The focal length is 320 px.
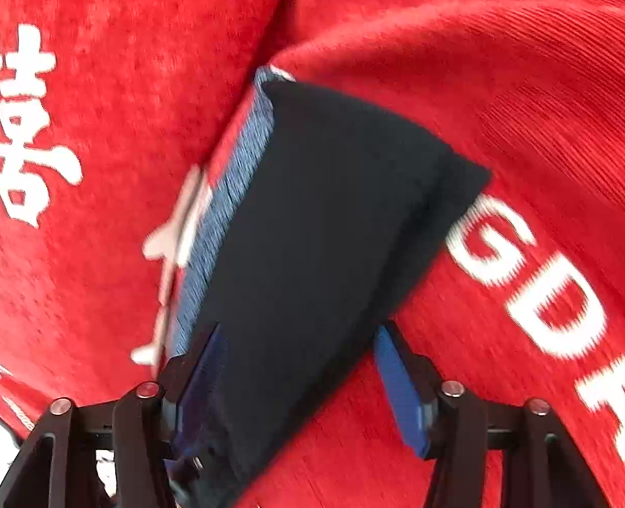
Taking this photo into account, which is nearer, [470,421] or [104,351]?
[470,421]

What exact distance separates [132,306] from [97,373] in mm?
177

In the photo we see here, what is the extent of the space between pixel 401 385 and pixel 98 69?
291 millimetres

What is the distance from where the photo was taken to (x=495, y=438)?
2.52 inches

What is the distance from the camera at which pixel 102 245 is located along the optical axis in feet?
0.906

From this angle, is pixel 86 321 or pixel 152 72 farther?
pixel 86 321

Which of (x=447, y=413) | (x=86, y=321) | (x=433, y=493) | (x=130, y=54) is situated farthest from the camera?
(x=86, y=321)

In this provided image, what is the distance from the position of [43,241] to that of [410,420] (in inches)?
14.46

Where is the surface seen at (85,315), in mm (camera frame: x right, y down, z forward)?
(-281, 79, 316)

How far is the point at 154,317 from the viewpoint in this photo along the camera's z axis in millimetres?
364

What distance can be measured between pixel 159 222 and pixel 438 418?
0.295 meters

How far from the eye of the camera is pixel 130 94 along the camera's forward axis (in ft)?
0.668

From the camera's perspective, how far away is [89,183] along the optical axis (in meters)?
0.236

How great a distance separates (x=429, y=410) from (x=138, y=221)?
29.6 cm

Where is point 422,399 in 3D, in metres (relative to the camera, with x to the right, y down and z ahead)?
(0.029, 0.038, 0.074)

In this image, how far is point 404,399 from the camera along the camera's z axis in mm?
83

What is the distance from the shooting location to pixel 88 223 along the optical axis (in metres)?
0.258

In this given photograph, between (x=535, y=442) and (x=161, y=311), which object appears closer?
(x=535, y=442)

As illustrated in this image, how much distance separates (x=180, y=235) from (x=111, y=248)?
0.077m

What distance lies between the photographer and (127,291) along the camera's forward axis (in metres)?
0.318

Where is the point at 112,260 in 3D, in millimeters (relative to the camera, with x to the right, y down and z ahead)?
(-212, 8, 289)

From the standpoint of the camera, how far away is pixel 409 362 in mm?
92

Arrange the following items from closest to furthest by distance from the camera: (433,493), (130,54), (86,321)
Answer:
(433,493) < (130,54) < (86,321)
